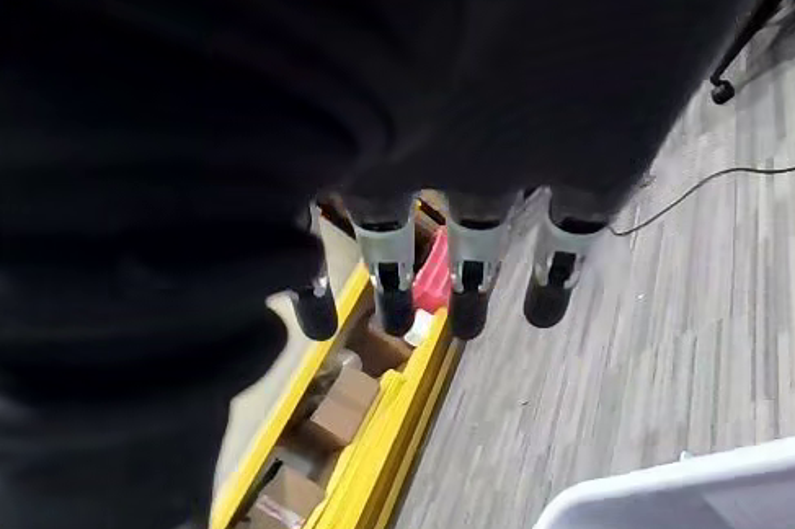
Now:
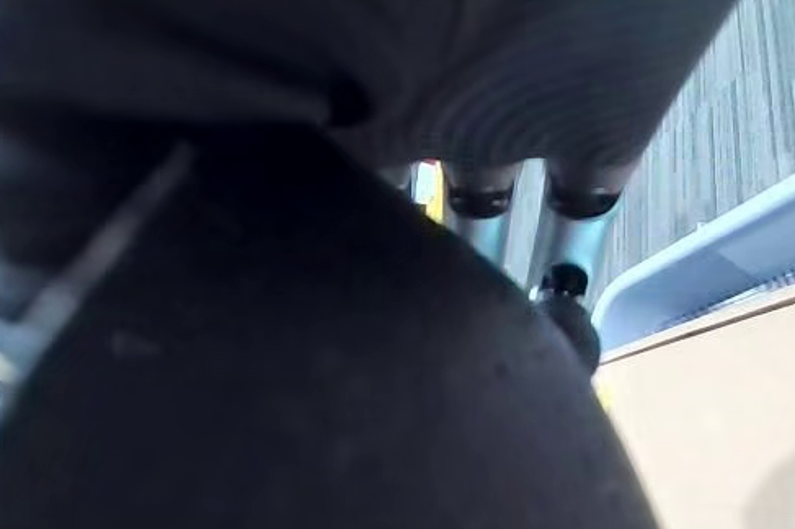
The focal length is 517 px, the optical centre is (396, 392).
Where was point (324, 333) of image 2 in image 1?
out of view
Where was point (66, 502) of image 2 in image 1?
out of view
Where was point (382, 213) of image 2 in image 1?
out of view
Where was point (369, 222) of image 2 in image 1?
out of view
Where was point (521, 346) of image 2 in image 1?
out of view
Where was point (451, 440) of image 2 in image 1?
out of view
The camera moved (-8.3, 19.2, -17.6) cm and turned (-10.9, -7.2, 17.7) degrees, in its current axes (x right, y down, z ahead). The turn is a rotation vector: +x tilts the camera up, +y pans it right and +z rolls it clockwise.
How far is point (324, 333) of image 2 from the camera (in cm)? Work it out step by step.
Same point in image 1: out of view, so can't triangulate
Estimated depth ≈ 5.5 cm
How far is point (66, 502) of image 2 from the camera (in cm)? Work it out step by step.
Same point in image 1: out of view, so can't triangulate
Estimated depth ≈ 4.1 cm
